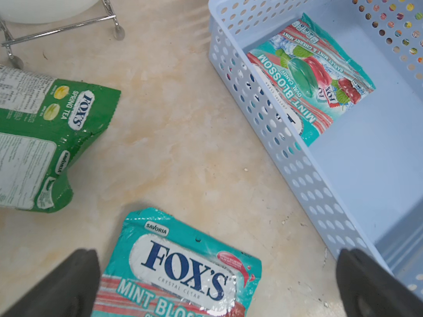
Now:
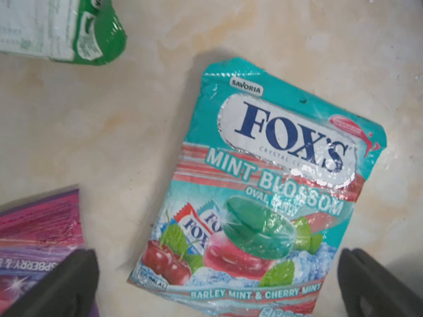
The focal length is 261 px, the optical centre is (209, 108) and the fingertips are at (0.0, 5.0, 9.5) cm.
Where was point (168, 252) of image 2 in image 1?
out of view
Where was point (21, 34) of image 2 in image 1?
[1, 191]
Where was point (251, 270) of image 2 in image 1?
out of view
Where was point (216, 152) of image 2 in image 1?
[126, 283]
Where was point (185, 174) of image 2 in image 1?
[99, 303]
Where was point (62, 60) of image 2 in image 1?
[23, 209]
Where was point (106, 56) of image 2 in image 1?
[55, 206]
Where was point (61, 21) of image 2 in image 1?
[31, 183]
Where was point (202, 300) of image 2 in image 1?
out of view
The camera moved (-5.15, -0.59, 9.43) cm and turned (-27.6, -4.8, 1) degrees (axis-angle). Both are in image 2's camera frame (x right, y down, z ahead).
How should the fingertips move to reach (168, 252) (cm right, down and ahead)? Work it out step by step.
Match in image 1: out of view, so can't triangulate
Depth by eye ≈ 17.1 cm
Right of the camera ≈ -2.8 cm
Down from the camera ≈ 8.8 cm
From the fingertips = (right, down, depth) - fingertips = (-2.8, 8.8, 17.1) - (0.0, 5.0, 9.5) = (-2.8, 3.8, 7.6) cm
Between the fingers? no
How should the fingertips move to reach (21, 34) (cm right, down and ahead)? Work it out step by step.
Match in image 1: (1, 191)
Lens distortion: small, but non-square pixels can throw off triangulation
Depth by eye ≈ 14.8 cm
Right of the camera ≈ -10.7 cm
Down from the camera ≈ -3.9 cm
From the fingertips = (right, down, depth) - fingertips = (-10.7, -3.9, 14.8) - (0.0, 5.0, 9.5) = (-10.7, -8.9, 5.3) cm
Between the fingers? no
